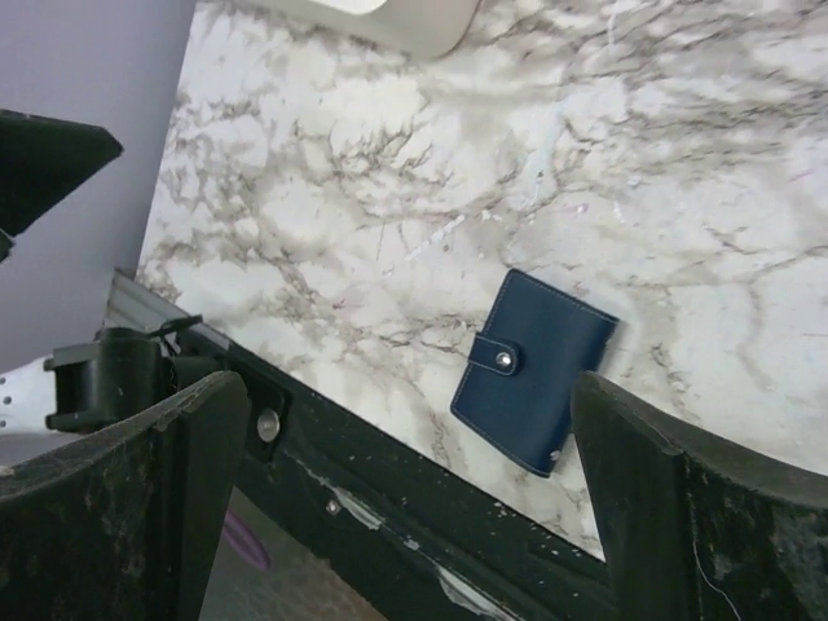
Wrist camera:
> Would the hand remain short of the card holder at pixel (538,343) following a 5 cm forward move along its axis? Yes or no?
Yes.
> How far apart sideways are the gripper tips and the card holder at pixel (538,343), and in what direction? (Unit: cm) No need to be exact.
Right by 7 cm.
